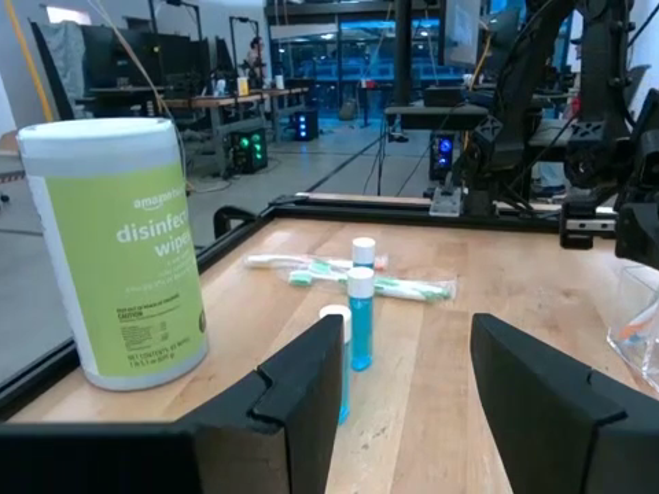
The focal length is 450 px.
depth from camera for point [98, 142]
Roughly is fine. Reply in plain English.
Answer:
Roughly 0.3 m.
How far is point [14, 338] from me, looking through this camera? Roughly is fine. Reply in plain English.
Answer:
About 2.1 m from the camera.
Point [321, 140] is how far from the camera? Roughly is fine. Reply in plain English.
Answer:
I'd estimate 5.6 m.
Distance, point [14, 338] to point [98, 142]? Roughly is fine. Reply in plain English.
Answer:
Looks like 2.3 m.
